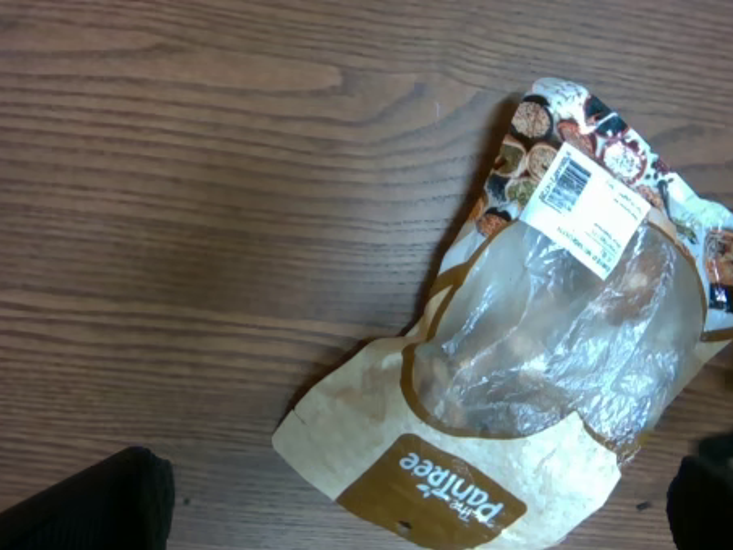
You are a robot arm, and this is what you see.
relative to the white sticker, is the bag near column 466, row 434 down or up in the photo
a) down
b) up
a)
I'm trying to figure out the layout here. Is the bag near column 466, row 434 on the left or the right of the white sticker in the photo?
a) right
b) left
b)
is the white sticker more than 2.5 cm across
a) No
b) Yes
b)
